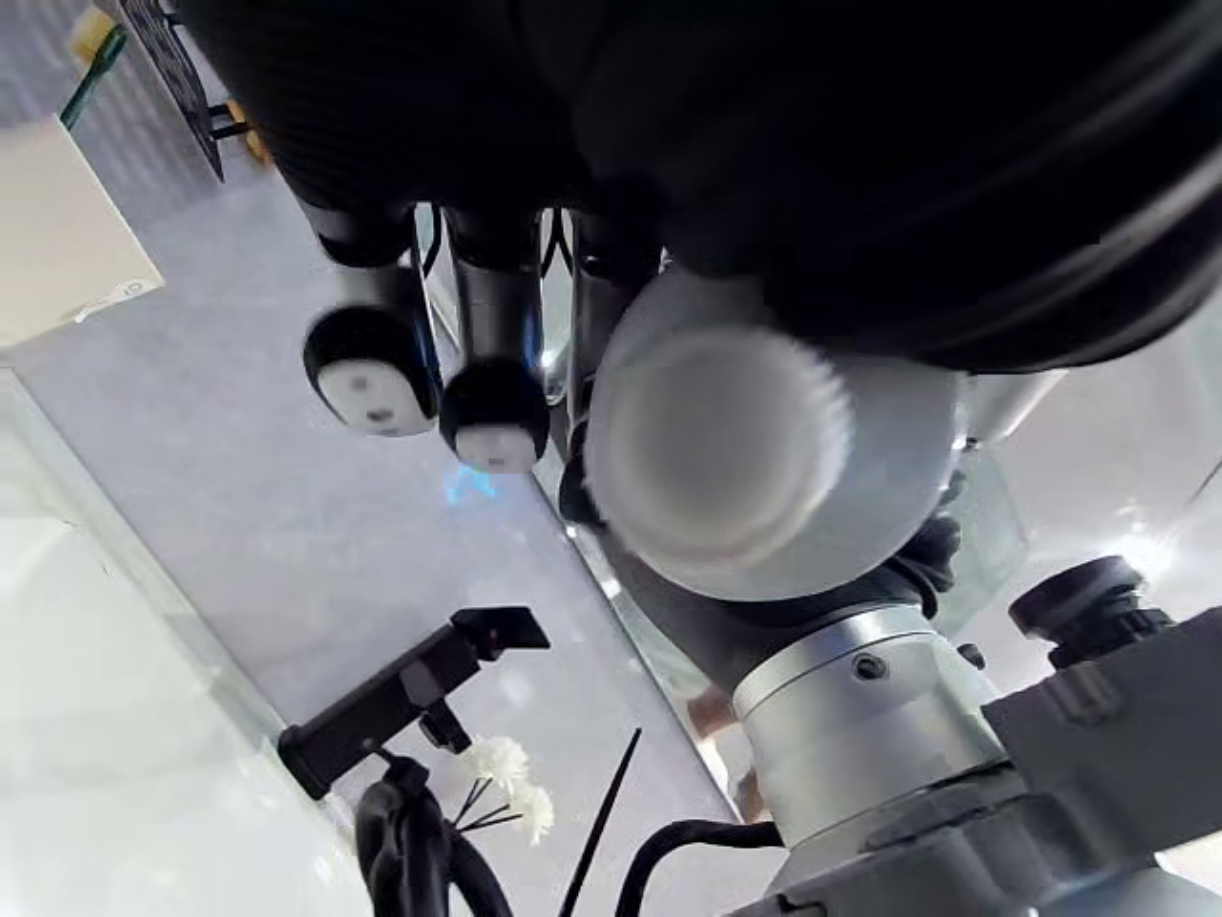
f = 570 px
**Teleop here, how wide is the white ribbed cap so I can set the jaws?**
Approx. 1.7 inches.

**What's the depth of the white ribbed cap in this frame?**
Approx. 3.3 inches.

